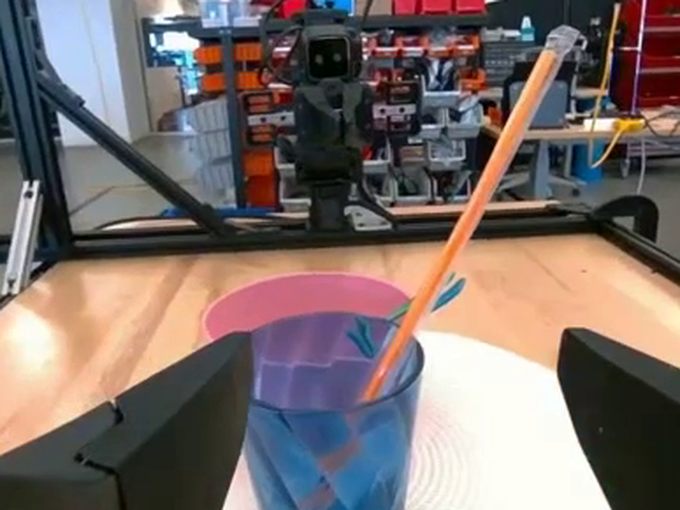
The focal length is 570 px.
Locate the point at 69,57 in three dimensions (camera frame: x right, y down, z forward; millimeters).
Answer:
(-1760, -1283, 3692)

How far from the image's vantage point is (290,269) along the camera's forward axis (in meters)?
0.526

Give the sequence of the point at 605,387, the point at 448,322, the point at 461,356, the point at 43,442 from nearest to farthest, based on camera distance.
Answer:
the point at 43,442 → the point at 605,387 → the point at 461,356 → the point at 448,322

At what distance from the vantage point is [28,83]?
1.902 feet

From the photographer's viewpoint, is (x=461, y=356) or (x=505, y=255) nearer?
(x=461, y=356)

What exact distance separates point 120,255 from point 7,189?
0.803ft

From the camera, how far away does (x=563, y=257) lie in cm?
54.1

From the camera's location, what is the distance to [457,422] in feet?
1.087

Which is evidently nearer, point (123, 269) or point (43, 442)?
point (43, 442)

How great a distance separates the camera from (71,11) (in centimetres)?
363.2

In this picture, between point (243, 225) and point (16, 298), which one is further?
point (243, 225)

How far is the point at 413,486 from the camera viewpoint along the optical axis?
29.0 cm

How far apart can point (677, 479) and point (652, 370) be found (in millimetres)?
16

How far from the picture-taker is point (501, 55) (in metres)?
2.279

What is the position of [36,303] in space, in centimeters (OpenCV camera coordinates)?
(-25.4, 4.0, 47.5)

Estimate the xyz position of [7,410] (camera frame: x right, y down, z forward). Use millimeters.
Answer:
(-205, 96, 351)

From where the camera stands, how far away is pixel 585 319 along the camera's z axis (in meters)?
0.435

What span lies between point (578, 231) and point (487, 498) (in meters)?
0.403

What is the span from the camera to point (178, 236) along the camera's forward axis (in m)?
0.599

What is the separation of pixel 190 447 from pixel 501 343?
358mm

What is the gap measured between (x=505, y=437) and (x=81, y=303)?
0.350 meters

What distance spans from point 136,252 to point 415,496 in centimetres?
40.2

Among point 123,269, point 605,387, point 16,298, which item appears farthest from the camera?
point 123,269
